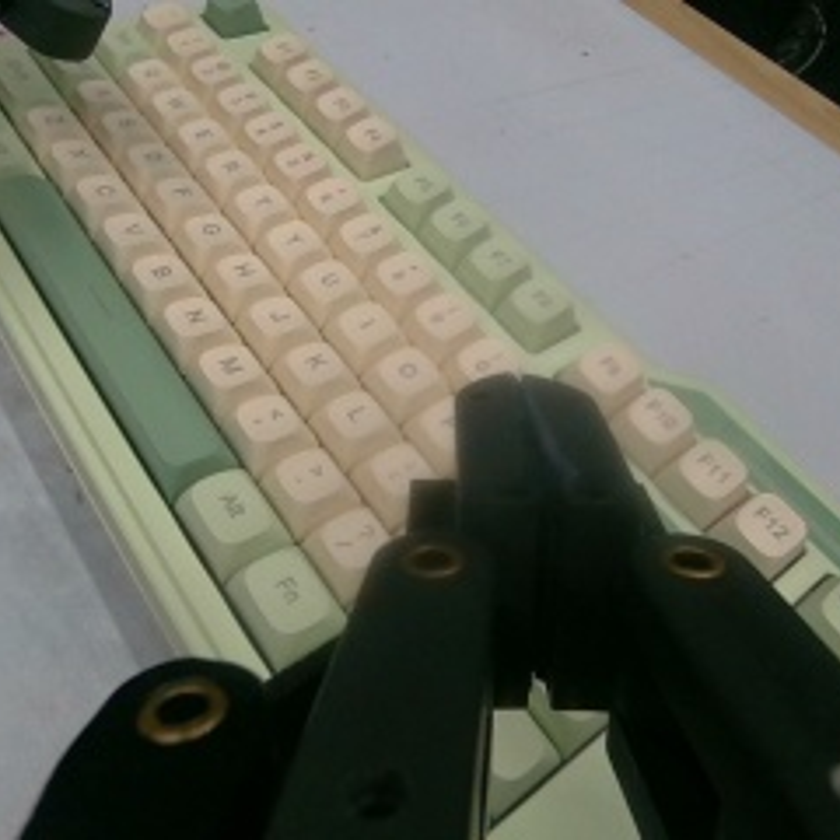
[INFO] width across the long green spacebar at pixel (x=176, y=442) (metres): 0.016
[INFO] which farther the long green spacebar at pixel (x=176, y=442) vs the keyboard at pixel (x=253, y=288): keyboard
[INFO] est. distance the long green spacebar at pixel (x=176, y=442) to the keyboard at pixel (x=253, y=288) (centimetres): 5.2
